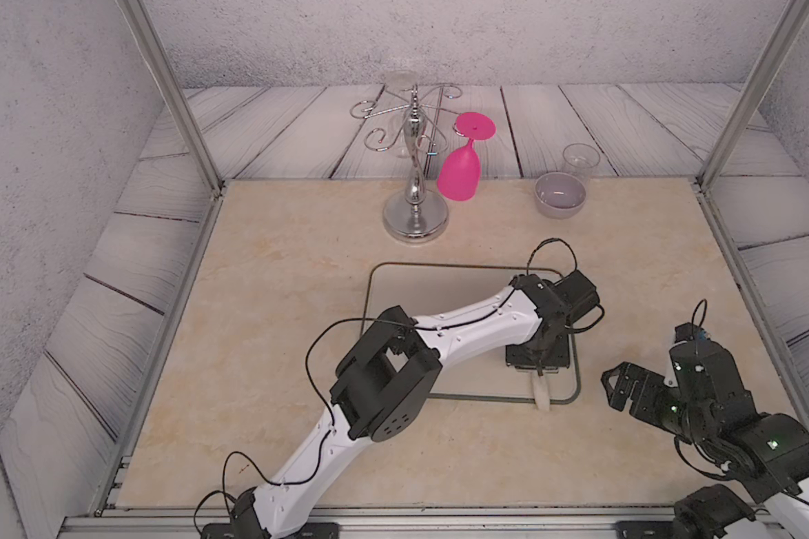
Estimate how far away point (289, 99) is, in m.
1.106
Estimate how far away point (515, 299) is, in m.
0.671
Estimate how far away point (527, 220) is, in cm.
116.4
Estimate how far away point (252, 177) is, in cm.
127.8
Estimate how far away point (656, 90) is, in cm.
109.2
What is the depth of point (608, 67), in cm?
104.9
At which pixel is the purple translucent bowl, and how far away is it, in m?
(559, 194), 1.167 m
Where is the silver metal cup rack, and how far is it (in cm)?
(417, 214), 115.2 cm
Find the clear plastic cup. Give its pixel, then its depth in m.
(582, 158), 1.217 m
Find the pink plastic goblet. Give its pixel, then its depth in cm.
(459, 178), 103.5 cm
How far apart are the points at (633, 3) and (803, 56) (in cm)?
32.7
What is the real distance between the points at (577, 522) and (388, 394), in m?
0.442
